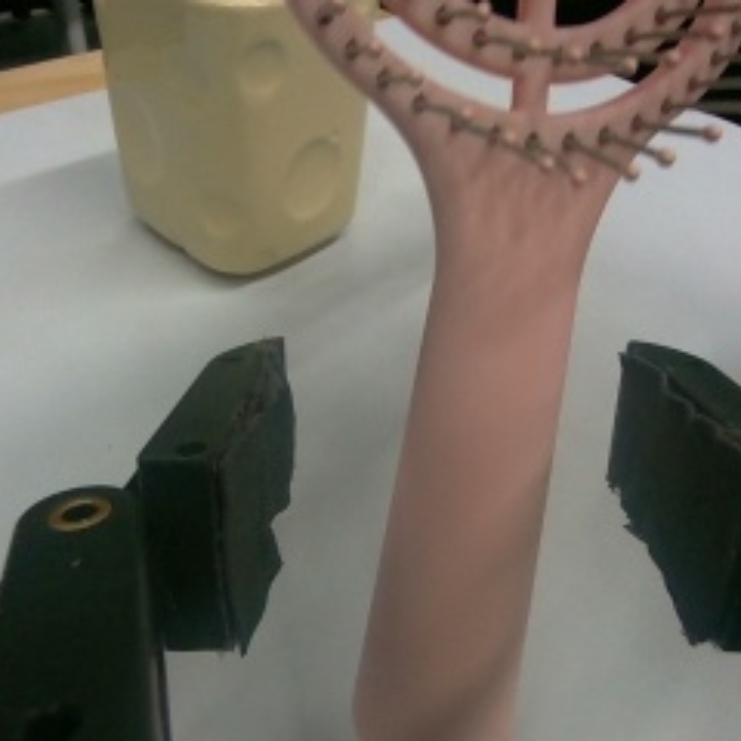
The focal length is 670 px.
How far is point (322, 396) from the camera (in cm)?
24.4
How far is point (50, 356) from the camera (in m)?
0.241
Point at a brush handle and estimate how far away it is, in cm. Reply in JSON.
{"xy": [480, 464], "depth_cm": 9.7}
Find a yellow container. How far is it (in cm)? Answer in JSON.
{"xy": [233, 125], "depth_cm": 22.8}
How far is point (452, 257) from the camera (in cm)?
9.6
